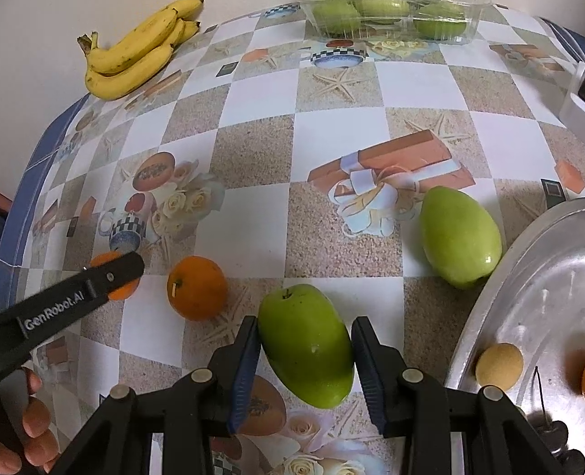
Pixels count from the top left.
What's the distance from my viewpoint to the pale round fruit @ 499,367 (m)? Answer in JSON.
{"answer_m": 0.09}

Given the green mango-shaped fruit @ 307,345 and the point at 93,84, return the one farther from the camera. Answer in JSON.
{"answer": "point at 93,84"}

What's the z-distance of the metal tray @ 531,259 from the camera (m)? Answer in JSON.
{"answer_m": 0.10}

Could you estimate how far the point at 290,213 is from the camera (m)? Answer in JSON.
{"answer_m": 0.17}

need distance the point at 93,84 to the pale round fruit @ 499,367
Use m. Answer in JSON.
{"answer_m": 0.54}

